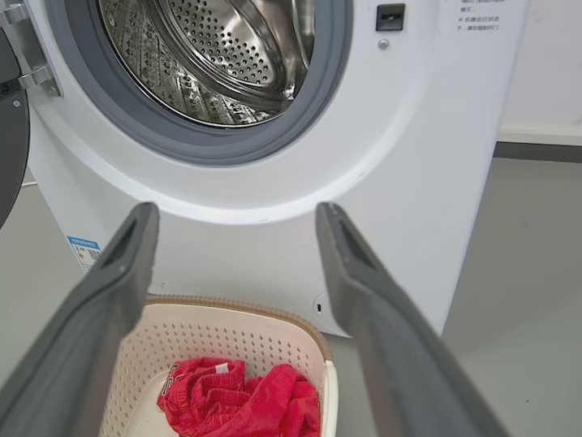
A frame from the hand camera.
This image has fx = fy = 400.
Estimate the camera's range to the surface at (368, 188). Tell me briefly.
44.4cm.
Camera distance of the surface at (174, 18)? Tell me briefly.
I'd say 75.6cm.
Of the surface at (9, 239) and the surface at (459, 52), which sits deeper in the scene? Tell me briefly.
Probably the surface at (9, 239).
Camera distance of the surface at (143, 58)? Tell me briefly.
Depth: 71.2cm.
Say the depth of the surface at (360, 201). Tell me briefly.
It's about 45.8cm away.
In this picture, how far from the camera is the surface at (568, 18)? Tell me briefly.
Roughly 81.0cm from the viewpoint.
